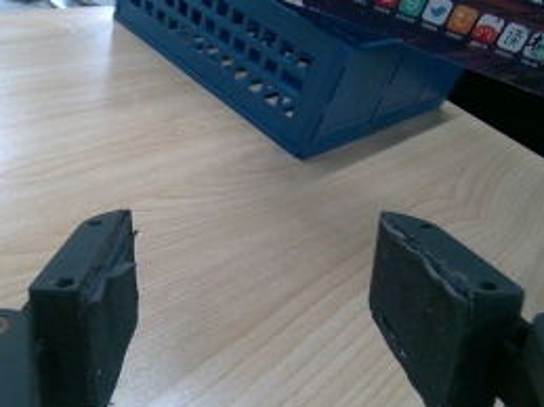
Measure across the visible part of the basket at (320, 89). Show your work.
True size: about 27.6 cm
Edges: (126, 26), (403, 117)
Apparent size = sqrt((403 - 126)^2 + (117 - 26)^2) = 292 px
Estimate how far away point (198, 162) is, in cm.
31.6
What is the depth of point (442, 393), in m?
0.080
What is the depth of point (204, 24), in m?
0.370
